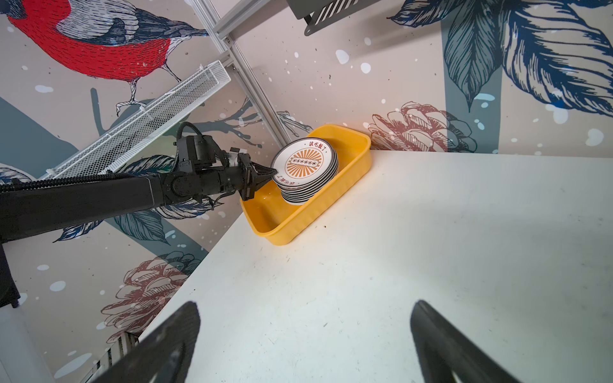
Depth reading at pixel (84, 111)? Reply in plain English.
From the lens, pixel (84, 111) is about 0.481m away.
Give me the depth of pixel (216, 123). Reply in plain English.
Pixel (216, 123) lies at roughly 0.683m from the camera.
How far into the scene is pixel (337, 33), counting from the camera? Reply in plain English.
By my estimate, pixel (337, 33) is 0.468m from the camera.
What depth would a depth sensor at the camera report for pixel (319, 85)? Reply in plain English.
The camera is separated from pixel (319, 85) by 0.589m.
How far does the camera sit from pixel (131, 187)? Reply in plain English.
The camera is separated from pixel (131, 187) by 0.350m.
